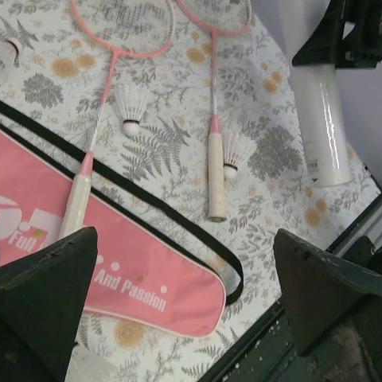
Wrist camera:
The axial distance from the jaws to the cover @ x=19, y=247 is 12cm.
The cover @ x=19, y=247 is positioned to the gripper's left.
